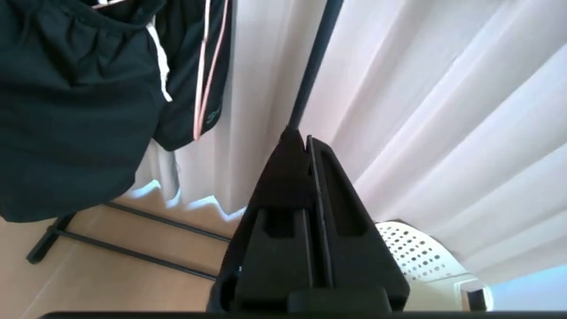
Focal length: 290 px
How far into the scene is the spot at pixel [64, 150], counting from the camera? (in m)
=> 0.469 m
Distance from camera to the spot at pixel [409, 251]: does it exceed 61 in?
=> no
